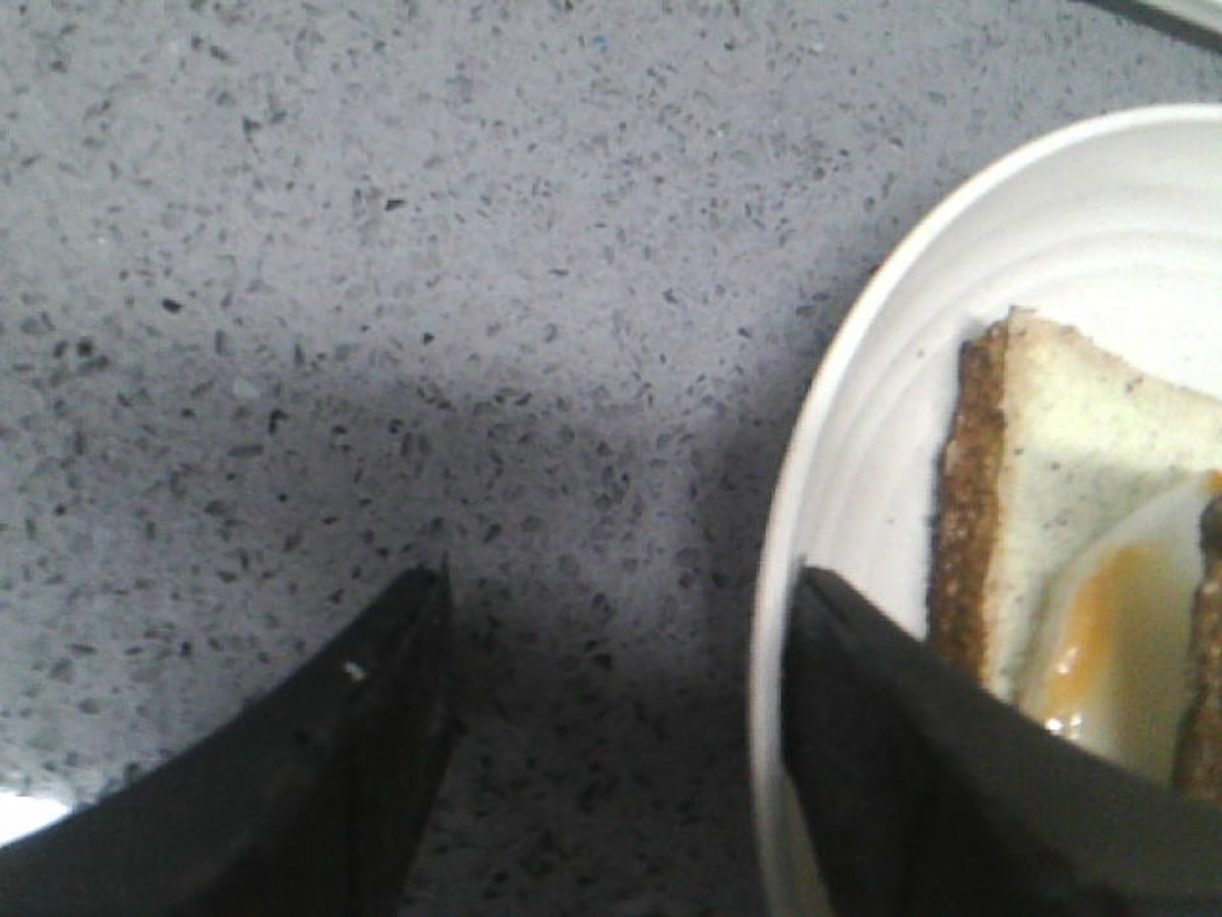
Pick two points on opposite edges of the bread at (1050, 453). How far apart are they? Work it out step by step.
Physical size ≈ 4.6 cm
Edge pixels: (930, 590), (1128, 365)
Size in pixels = √((1128 − 930)² + (590 − 365)²) = 300 px
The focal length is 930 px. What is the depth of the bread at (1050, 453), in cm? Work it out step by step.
Distance = focal length × physical size ÷ size in pixels = 930 × 4.6 ÷ 300 = 14.3 cm
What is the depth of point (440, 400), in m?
0.133
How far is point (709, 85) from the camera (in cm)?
15.9
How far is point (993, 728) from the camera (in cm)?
8.0
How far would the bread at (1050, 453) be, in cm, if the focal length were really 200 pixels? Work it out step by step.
Distance = focal length × physical size ÷ size in pixels = 200 × 4.6 ÷ 300 = 3.1 cm
